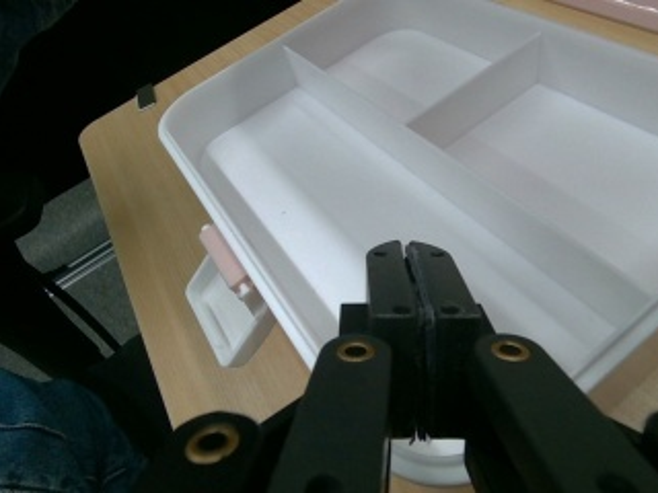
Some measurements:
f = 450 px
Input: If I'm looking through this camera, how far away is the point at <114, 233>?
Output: 39.8cm
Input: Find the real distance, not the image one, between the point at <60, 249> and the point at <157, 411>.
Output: 133.0cm
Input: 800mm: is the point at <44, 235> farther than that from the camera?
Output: yes
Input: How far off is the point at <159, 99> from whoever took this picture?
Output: 51.7cm
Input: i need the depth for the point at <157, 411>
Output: 36.2cm
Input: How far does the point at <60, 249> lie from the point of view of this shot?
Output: 148.0cm
